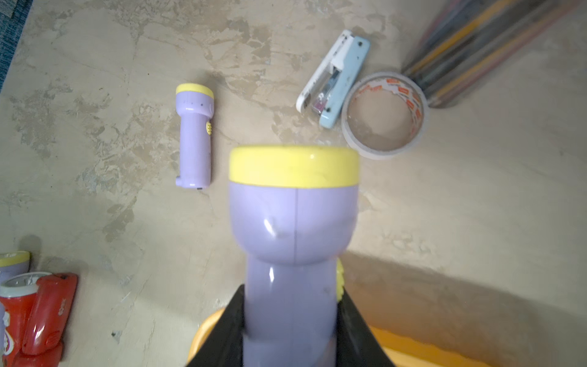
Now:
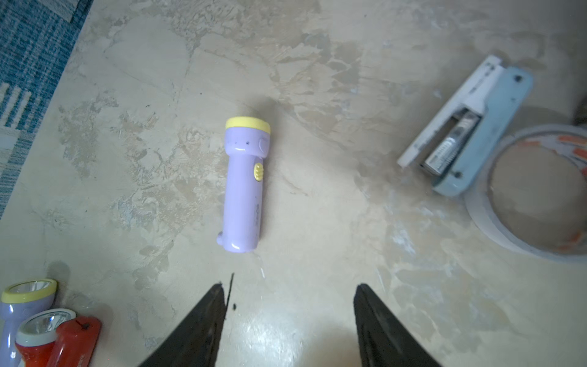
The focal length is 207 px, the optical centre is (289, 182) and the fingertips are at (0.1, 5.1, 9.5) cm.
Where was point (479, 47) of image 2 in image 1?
[347, 25]
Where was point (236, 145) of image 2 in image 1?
[186, 105]
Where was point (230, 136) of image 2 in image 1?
[180, 99]
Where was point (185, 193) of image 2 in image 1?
[142, 157]
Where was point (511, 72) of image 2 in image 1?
[356, 39]
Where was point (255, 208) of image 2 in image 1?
[206, 154]
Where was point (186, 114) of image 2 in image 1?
[137, 92]
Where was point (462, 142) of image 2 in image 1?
[330, 88]
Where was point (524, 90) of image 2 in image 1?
[364, 51]
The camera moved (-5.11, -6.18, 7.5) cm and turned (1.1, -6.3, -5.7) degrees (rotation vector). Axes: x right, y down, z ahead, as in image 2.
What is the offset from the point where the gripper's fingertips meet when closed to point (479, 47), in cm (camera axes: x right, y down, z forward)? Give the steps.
In image 1: (347, 25)
Lens distortion: small
With the camera's turn undone = (347, 25) rotated by (-1.1, 6.3, 5.7) degrees = (387, 33)
Shift in x = 387 − 479 = -92 px
Pixels from centre = 387 − 289 = 98 px
Depth = (focal length × move right − pixels from centre × move ahead) ÷ shift = (207 × (-5.11) − 98 × 7.5) ÷ (-92) = (-1057.77 − 735) ÷ (-92) = -1792.77 ÷ (-92) = 19.5 cm
Right of the camera ≈ 18.0 cm
Down from the camera ≈ -11.8 cm
Offset = (right, down, depth) − fingertips = (18.0, -11.8, 19.5) − (0.1, 5.1, 9.5) = (17.9, -16.9, 10.0) cm
Between the fingers? no
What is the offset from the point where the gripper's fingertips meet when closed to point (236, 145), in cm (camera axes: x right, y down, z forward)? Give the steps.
In image 1: (186, 105)
Lens distortion: small, but non-square pixels can throw off triangulation
Depth by eye ≈ 19.7 cm
Right of the camera ≈ -5.1 cm
Down from the camera ≈ -3.3 cm
Offset = (right, down, depth) − fingertips = (-5.1, -3.3, 19.7) − (0.1, 5.1, 9.5) = (-5.2, -8.4, 10.2) cm
Between the fingers? no
